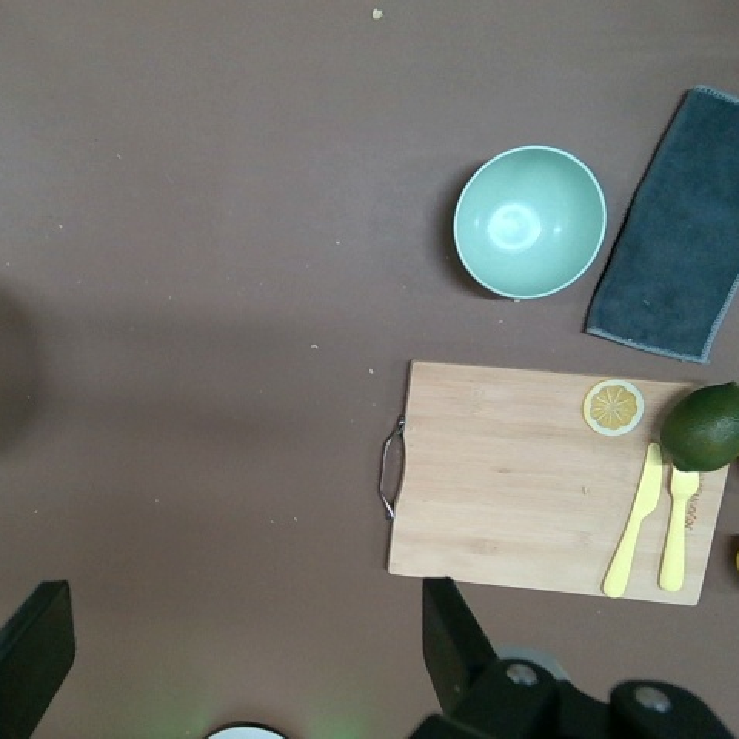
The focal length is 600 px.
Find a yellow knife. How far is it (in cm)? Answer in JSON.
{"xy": [648, 488], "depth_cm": 60.2}
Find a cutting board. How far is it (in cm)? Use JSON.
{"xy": [516, 496], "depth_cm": 61.7}
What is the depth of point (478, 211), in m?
0.564
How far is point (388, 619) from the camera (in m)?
0.668
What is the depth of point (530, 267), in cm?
56.7
